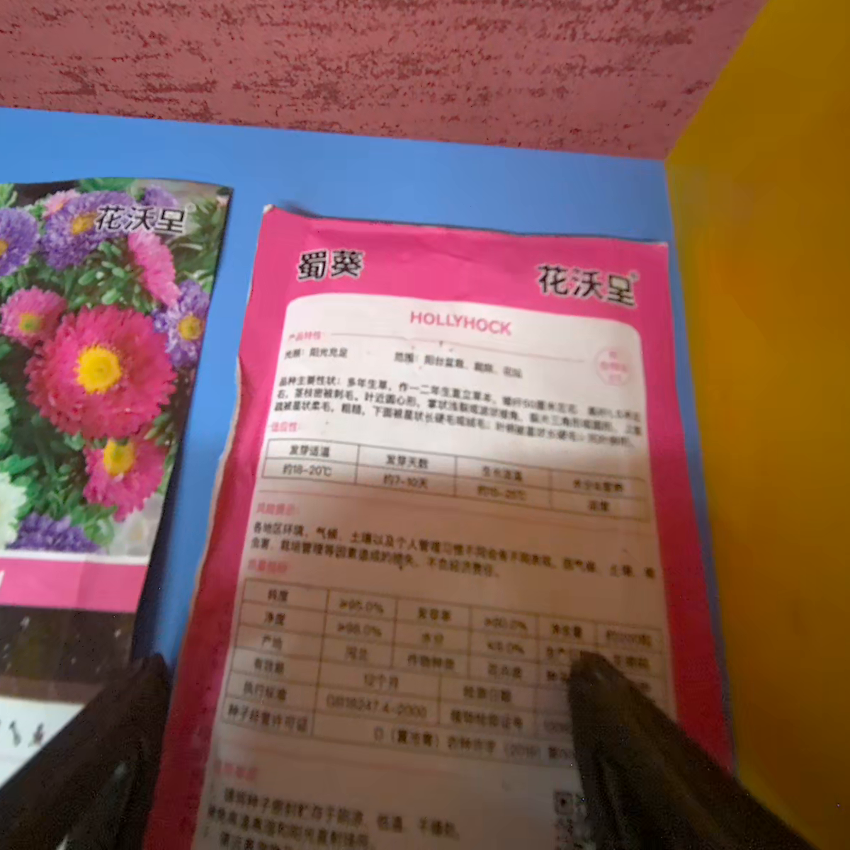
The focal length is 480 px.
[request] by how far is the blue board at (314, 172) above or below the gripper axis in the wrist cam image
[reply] Shift 3.3 inches up to line up.
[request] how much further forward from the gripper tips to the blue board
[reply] Approx. 3.9 inches.
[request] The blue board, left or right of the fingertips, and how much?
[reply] It comes to 0.6 inches left.
